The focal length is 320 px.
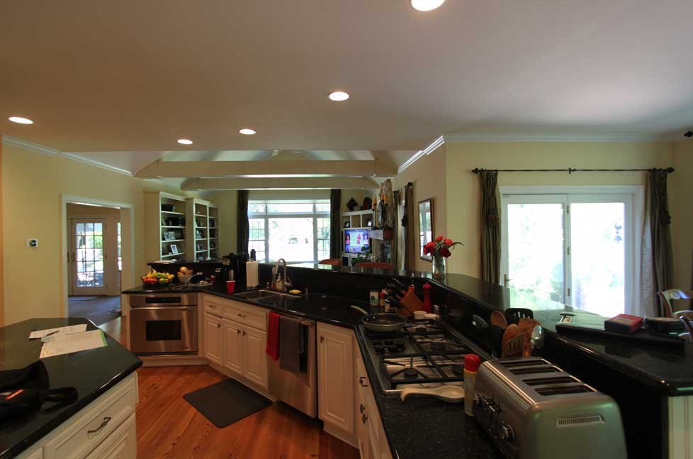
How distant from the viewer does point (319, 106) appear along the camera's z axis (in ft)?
8.46

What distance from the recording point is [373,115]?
111 inches

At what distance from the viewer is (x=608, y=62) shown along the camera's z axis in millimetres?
1990

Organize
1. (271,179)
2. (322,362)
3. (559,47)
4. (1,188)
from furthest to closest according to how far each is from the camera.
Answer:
(271,179), (1,188), (322,362), (559,47)

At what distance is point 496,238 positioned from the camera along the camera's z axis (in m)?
3.37

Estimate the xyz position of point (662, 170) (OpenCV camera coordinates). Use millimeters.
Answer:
(3448, -642, 3484)

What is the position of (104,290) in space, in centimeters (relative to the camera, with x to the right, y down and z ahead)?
(-568, 143, 749)

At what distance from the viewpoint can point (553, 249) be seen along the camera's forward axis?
3.59 meters

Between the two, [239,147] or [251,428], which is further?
[239,147]

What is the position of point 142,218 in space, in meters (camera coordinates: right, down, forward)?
(-3.89, -0.22, 6.07)

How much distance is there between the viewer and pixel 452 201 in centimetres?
342

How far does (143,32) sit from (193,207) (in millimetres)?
6318

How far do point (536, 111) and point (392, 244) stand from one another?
3362mm

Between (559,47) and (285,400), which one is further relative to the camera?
(285,400)

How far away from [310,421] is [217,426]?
27.9 inches

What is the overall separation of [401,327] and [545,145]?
2872 millimetres

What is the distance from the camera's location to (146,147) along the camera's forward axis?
12.3 feet

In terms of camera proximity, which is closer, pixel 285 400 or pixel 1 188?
pixel 285 400

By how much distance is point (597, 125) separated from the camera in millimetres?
3209

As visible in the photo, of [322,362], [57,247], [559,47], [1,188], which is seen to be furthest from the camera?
[57,247]

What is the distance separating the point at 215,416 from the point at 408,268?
11.0 ft

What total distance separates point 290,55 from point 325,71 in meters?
0.27

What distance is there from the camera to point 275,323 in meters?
2.57
